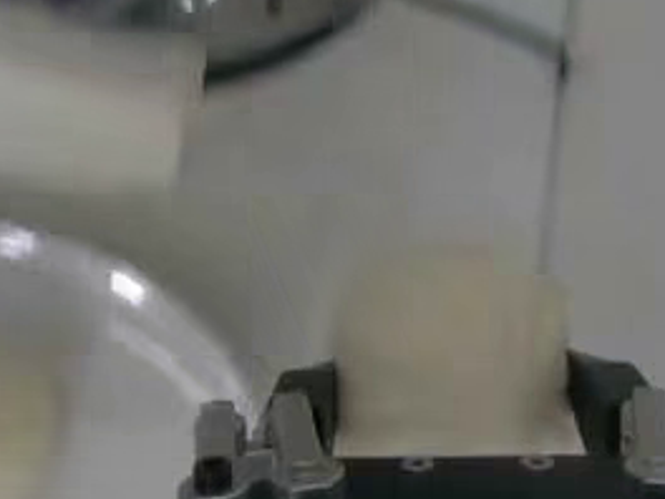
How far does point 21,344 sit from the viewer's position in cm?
39.9

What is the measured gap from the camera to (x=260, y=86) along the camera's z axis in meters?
0.46

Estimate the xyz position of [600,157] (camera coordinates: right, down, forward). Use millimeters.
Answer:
(182, -62, 543)

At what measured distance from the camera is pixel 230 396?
0.42 meters

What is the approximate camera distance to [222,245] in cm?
44.3

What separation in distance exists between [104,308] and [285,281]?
0.316 ft

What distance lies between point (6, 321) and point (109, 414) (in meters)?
0.07

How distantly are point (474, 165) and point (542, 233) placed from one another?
6.5 centimetres

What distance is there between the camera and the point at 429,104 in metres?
0.50

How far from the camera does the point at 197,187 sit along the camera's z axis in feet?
1.45

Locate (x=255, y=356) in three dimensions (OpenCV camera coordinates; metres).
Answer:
(-0.038, 0.055, 0.444)

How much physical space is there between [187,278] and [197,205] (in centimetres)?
3.8

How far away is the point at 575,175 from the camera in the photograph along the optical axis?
0.54 m

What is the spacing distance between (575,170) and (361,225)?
16.1cm

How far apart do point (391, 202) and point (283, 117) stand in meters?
0.08

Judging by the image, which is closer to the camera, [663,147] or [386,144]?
[386,144]

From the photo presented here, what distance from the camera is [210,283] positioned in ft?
1.44

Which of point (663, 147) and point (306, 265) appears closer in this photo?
point (306, 265)

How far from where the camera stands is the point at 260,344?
44.6 cm

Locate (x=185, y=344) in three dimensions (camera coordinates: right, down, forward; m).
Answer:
(-0.070, 0.045, 0.416)
